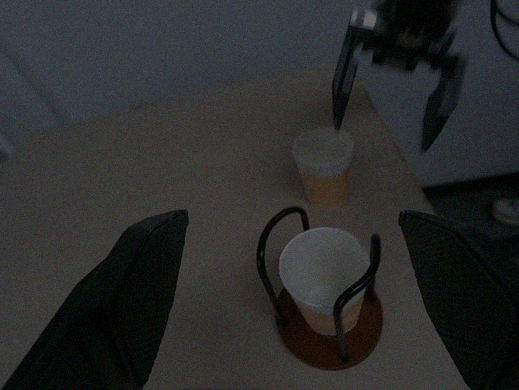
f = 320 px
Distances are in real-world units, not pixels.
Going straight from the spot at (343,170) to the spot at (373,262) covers 16.3 cm.
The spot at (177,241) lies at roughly 9.5 cm from the camera.
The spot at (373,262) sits 21.0 cm from the camera.
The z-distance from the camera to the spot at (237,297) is 35.0 cm.
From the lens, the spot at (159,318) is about 7.8 cm away.
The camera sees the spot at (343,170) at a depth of 35.5 cm.
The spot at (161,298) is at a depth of 7.9 cm.
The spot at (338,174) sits 35.3 cm from the camera.
